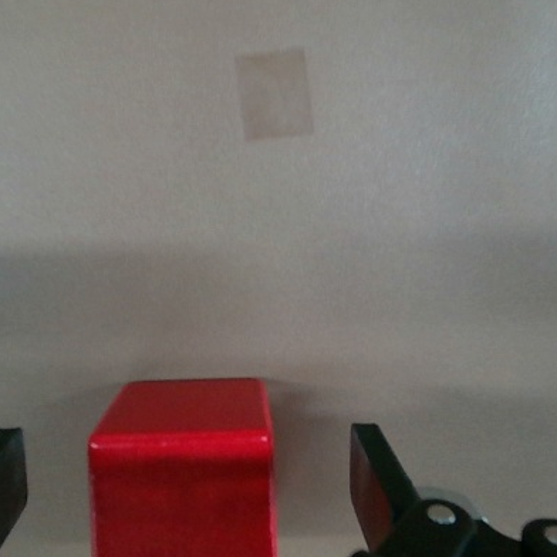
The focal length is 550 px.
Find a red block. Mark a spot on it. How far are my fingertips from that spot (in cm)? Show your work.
Where the fingertips would meet: pixel (191, 437), depth ≈ 16.4 cm
Red block: pixel (179, 449), depth ≈ 14.4 cm
Ahead = object depth − fingertip depth = 14.4 − 16.4 = -2.0 cm
Right of the fingertips ≈ -0.2 cm
Down from the fingertips ≈ -0.4 cm
Distance = √(ahead² + right² + down²) = √((-2.0)² + (-0.2)² + (-0.4)²) = 2.0 cm
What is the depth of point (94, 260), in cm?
19.0
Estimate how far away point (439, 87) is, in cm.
18.8
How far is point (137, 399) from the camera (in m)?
0.17
